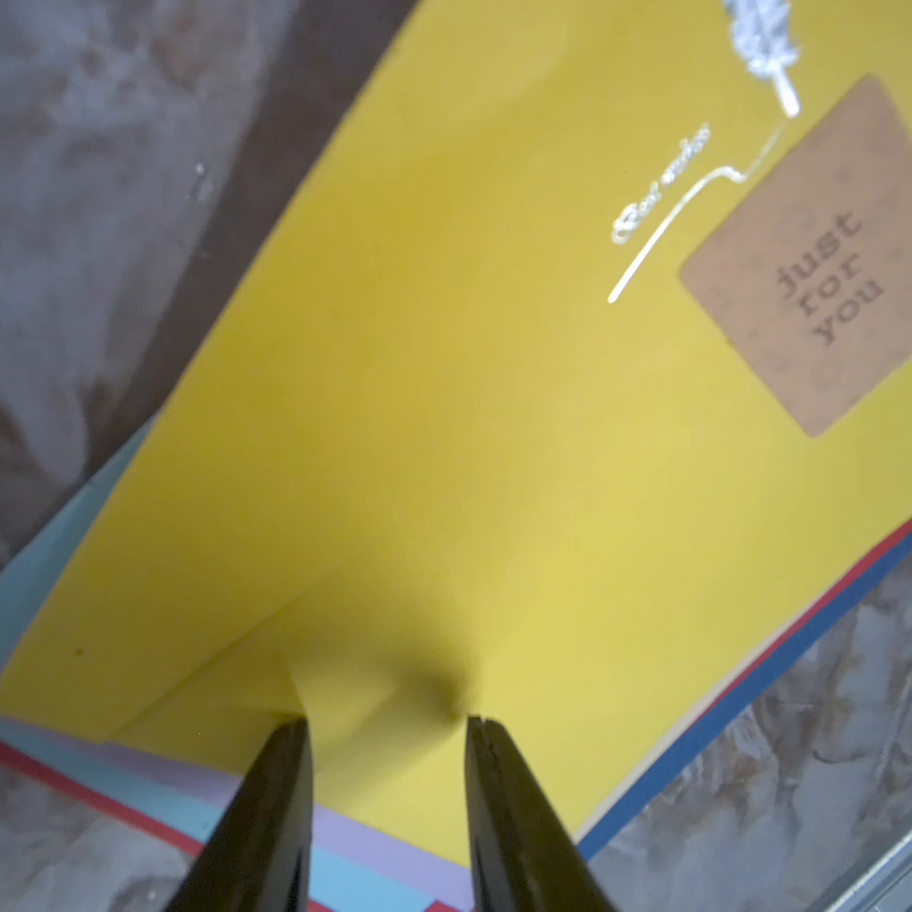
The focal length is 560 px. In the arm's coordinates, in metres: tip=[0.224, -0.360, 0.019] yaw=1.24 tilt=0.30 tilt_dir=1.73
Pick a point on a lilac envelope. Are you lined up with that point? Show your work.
Lilac envelope: at (378, 843)
Where the gripper would land: (389, 748)
Offset right in the image ≈ -0.002 m
Offset up in the image ≈ -0.022 m
Image right, in the arm's axes = (cos(yaw), sin(yaw)) = (cos(1.24), sin(1.24)) = (0.325, 0.946)
Image up, in the arm's axes = (-sin(yaw), cos(yaw)) = (-0.946, 0.325)
Move = offset right × image right + offset up × image up = -0.002 × (0.325, 0.946) + (-0.022) × (-0.946, 0.325) = (0.020, -0.009) m
New position = tip + move = (0.224, -0.360) + (0.020, -0.009) = (0.244, -0.369) m
Distance to move = √(0.020² + (-0.009)²) = 0.022 m
Lined up (within 0.02 m)? 0.022 ≥ 0.02, so no
